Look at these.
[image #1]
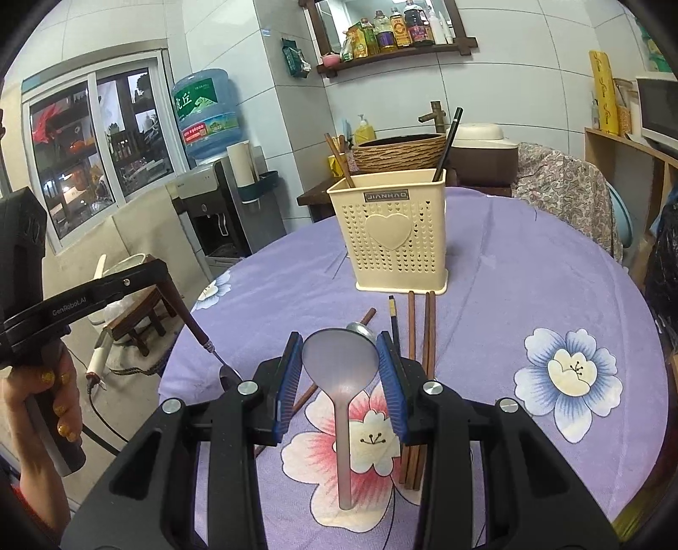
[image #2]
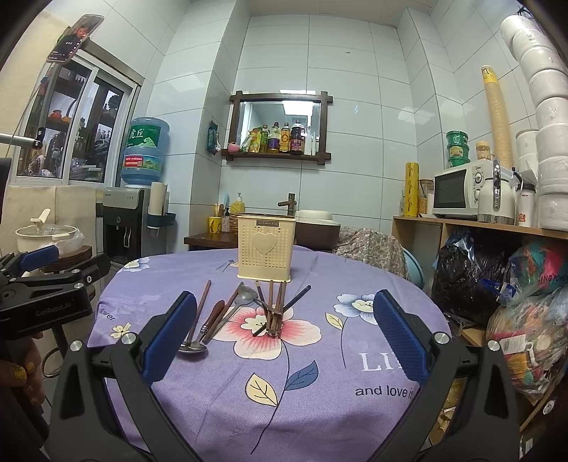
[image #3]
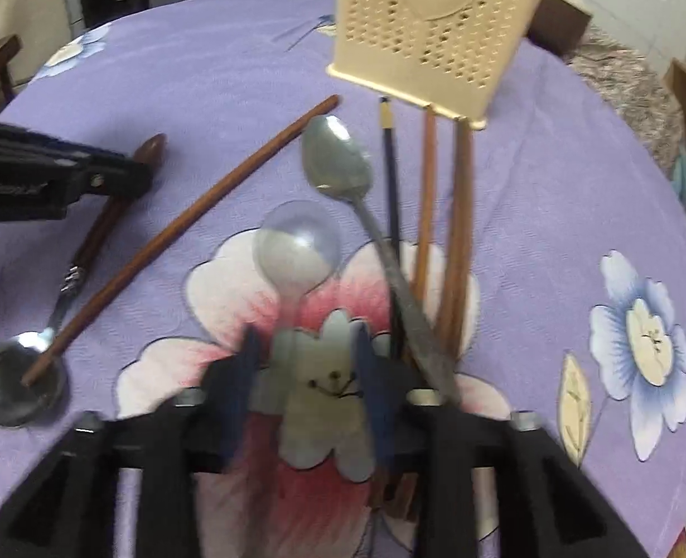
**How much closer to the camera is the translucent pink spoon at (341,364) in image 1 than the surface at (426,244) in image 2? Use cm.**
110.7 centimeters

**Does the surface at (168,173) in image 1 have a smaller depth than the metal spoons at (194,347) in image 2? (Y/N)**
N

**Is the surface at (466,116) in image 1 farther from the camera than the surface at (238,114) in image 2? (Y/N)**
N

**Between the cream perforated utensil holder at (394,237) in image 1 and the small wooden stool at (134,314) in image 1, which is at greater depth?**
The small wooden stool

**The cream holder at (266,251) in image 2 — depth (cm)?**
About 51.9 centimeters

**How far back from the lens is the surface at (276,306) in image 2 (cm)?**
About 37.6 centimeters

